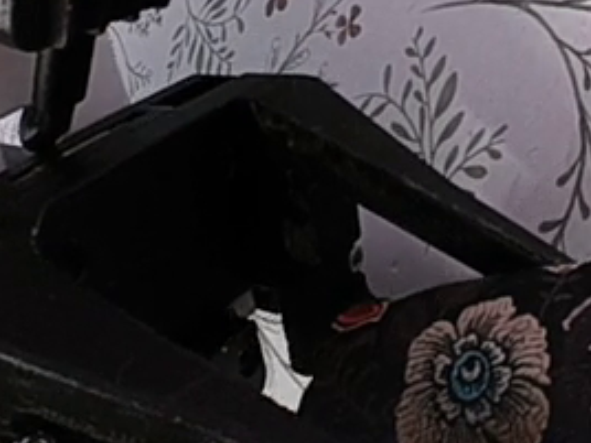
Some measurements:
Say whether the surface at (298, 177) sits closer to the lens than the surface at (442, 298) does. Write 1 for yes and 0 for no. 0
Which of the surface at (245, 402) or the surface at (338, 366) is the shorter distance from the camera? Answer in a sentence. Between the surface at (245, 402) and the surface at (338, 366), the one closer to the camera is the surface at (245, 402).
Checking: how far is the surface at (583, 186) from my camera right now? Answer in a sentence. The surface at (583, 186) appears at a camera distance of 139 mm.
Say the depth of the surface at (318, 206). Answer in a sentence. From the viewpoint of this photo, the surface at (318, 206) is 149 mm away.
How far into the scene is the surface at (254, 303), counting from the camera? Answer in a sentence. The surface at (254, 303) is at a depth of 173 mm.
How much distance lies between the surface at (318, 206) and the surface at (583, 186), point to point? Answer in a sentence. The actual distance between the surface at (318, 206) and the surface at (583, 186) is close to 52 mm.
